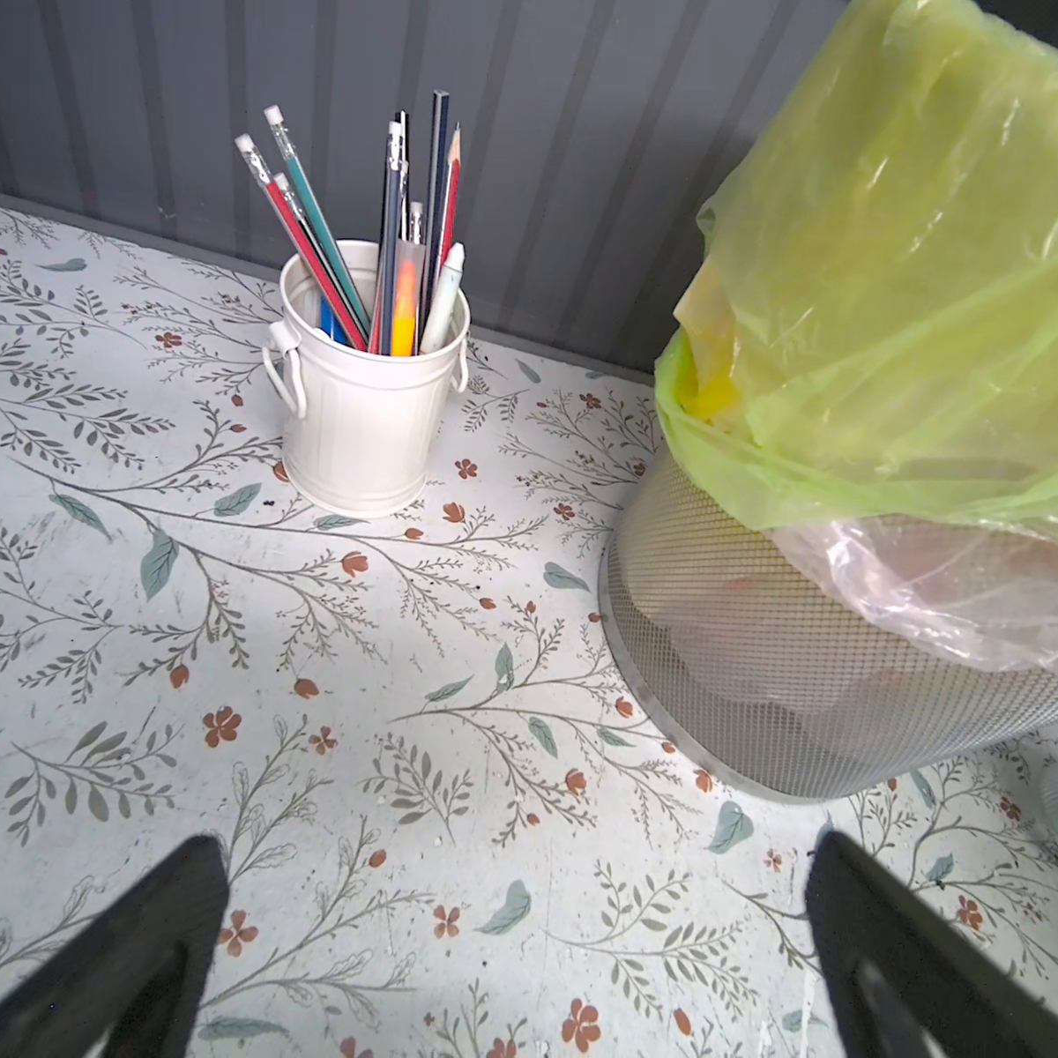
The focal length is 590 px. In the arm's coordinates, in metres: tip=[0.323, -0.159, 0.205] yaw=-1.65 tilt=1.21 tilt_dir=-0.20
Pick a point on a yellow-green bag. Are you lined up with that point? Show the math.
Yellow-green bag: pixel (1017, 314)
Where the gripper would land, going straight down: (366, 994)
Gap right in the picture ≈ 0.101 m
Gap up in the picture ≈ 0.098 m
Picture right, in the arm's axes = (cos(yaw), sin(yaw)) = (cos(-1.65), sin(-1.65)) = (-0.079, -0.997)
Picture up, in the arm's axes = (-sin(yaw), cos(yaw)) = (0.997, -0.079)
Move = gap right × picture right + gap up × picture up = 0.101 × (-0.079, -0.997) + 0.098 × (0.997, -0.079) = (0.090, -0.108) m
New position = tip + move = (0.323, -0.159) + (0.090, -0.108) = (0.413, -0.267) m
Distance to move = √(0.090² + (-0.108)²) = 0.141 m
Lined up (within 0.02 m)? 0.141 ≥ 0.02, so no
